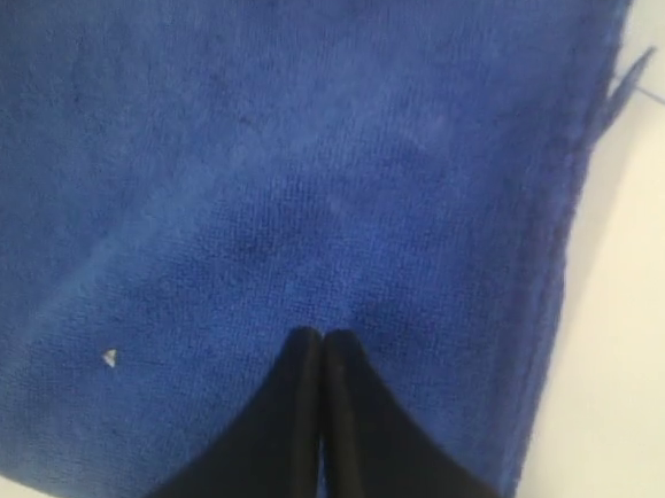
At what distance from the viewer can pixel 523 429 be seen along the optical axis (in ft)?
0.409

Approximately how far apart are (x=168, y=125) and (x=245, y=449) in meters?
0.091

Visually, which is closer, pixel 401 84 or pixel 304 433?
pixel 304 433

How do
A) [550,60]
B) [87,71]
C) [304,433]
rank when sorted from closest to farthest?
[304,433], [550,60], [87,71]

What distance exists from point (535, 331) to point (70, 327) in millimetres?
114

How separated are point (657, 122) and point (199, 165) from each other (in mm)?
103

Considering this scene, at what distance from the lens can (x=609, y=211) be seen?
4.93 inches

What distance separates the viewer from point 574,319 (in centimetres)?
12.9

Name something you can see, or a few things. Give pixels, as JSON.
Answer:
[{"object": "fuzzy towel", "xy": [299, 145]}, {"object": "loose thread", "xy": [632, 82]}]

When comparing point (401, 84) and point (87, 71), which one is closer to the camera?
point (401, 84)

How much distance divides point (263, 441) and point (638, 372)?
0.294 ft

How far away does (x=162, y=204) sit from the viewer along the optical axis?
0.460ft

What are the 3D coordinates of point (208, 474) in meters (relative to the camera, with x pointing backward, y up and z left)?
(-0.068, -0.026, 0.015)

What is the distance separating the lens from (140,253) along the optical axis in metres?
0.141

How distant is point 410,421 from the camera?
0.277 feet

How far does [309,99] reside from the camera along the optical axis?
12.7cm

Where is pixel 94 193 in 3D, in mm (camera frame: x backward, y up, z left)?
(-147, 15, 62)

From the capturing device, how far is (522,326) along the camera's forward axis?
0.402 feet
